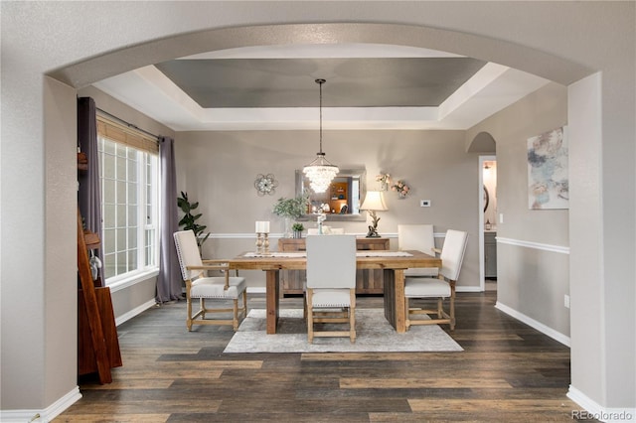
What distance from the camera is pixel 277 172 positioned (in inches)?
242

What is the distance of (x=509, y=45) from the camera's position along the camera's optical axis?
2.42 m

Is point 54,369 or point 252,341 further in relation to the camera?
point 252,341

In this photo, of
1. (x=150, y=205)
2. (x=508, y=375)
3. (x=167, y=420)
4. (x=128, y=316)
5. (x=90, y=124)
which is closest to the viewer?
(x=167, y=420)

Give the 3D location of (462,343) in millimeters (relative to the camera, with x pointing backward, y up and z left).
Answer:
(-3660, -1194, -1311)

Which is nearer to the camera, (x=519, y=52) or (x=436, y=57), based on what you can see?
(x=519, y=52)

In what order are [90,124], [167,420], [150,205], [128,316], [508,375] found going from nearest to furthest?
[167,420] → [508,375] → [90,124] → [128,316] → [150,205]

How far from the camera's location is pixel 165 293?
207 inches

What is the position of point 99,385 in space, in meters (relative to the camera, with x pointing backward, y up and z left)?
(-2.84, -1.23, 1.53)

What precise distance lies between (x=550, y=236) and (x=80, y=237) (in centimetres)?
407

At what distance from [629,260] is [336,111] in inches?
157

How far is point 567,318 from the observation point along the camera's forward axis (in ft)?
11.9

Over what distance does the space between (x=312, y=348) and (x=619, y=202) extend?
2.50 m

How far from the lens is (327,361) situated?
3.22 metres

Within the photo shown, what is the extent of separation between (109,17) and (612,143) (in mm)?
3066

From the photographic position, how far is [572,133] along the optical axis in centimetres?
263

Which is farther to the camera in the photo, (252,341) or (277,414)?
(252,341)

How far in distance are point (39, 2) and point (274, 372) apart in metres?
2.86

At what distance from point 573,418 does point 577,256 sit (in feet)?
3.15

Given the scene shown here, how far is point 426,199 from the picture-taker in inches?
242

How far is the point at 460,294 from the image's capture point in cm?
586

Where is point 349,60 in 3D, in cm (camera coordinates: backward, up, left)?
(-383, 144, -30)

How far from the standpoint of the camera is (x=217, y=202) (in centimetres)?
614
